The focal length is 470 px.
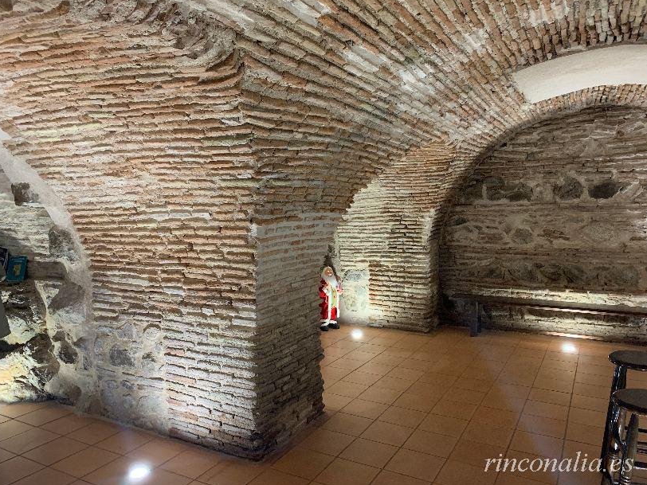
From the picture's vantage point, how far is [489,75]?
418 centimetres

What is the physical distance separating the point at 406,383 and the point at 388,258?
2.64 m

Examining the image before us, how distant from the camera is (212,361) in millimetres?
4190

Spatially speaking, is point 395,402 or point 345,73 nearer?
point 345,73

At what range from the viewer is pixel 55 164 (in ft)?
12.7

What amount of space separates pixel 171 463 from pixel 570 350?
567 cm

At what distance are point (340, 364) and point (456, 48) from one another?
4.36 metres

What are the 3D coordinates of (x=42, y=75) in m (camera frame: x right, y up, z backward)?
(-1.68, 1.00, -2.82)

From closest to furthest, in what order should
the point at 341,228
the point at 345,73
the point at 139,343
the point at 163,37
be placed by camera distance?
the point at 163,37, the point at 345,73, the point at 139,343, the point at 341,228

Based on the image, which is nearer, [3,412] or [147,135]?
[147,135]

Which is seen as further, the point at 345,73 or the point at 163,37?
the point at 345,73

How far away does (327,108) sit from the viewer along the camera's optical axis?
11.0 feet

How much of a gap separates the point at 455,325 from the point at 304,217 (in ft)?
16.4

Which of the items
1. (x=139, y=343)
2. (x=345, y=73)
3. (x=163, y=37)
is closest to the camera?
(x=163, y=37)

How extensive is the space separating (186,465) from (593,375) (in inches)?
194

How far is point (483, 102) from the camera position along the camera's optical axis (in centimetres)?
487

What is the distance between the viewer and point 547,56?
4.14 meters

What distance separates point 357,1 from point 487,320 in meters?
6.71

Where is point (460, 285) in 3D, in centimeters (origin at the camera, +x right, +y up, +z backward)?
(239, -75, -824)

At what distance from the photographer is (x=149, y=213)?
4.07 metres

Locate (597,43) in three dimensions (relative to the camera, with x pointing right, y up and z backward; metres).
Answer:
(2.32, 1.69, -3.99)

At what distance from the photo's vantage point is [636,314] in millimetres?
6847

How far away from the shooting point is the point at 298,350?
179 inches
